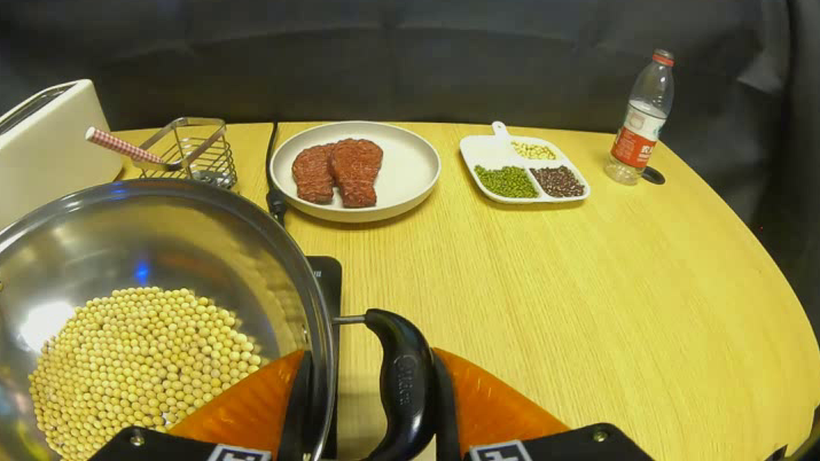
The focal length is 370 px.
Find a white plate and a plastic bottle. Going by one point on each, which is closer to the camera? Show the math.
White plate: pixel (407, 179), depth ≈ 45.9 cm
Plastic bottle: pixel (651, 95), depth ≈ 36.6 cm
Comparison: 36.6 < 45.9
Closer to the camera: plastic bottle
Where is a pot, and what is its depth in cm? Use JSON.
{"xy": [137, 233], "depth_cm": 21.8}
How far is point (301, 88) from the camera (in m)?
0.583
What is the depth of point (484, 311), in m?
0.302
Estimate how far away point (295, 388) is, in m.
0.101
